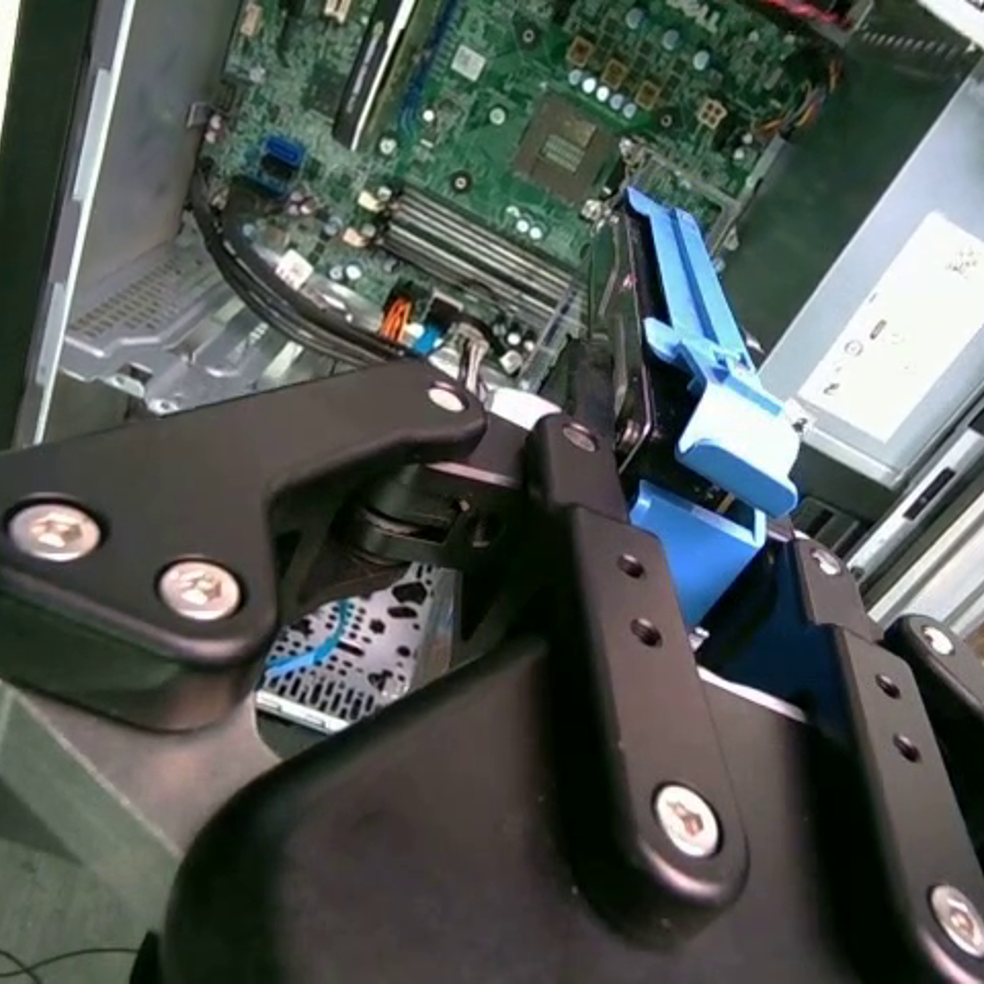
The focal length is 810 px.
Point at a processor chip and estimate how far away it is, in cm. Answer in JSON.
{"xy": [562, 154], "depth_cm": 39.6}
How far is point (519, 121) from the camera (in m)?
0.389
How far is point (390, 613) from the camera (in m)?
0.480
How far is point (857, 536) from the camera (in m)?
0.341
